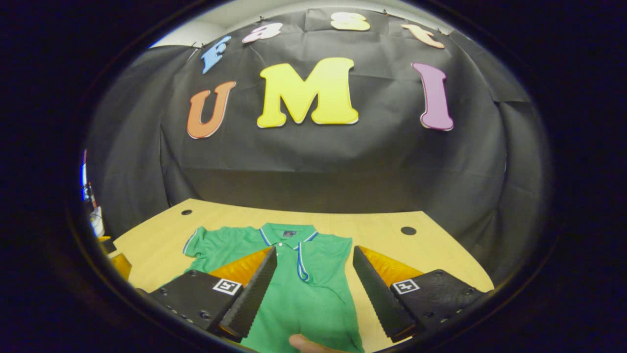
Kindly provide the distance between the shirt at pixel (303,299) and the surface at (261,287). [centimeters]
19.2cm
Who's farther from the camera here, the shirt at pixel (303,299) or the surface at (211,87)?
the surface at (211,87)
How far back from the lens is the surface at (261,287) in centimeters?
8.8cm
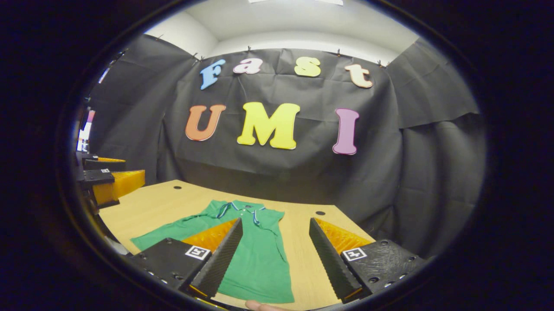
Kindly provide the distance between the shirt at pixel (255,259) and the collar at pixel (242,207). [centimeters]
35.0cm
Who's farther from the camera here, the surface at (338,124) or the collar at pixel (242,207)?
the surface at (338,124)
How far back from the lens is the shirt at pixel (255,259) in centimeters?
28.0cm
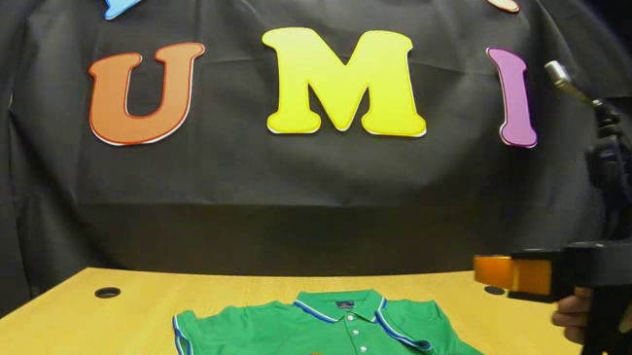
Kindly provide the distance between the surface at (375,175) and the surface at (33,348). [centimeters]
68.6cm
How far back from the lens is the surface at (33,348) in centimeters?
21.2cm
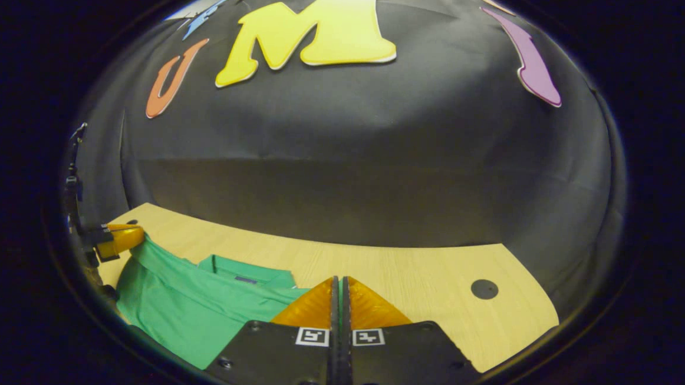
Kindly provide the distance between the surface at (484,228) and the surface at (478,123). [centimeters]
23.1cm
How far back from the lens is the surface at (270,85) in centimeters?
24.3cm
